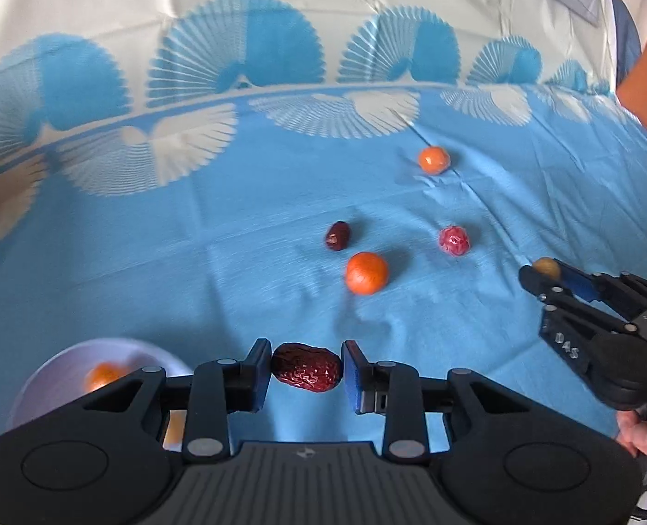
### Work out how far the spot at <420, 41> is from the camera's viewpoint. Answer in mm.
486 mm.

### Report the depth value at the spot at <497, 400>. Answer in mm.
79 mm.

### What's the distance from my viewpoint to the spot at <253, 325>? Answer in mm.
263 mm.

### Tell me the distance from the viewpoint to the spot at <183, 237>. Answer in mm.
312 mm.

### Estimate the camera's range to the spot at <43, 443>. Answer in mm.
46 mm.

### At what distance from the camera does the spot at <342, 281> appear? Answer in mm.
293 mm.

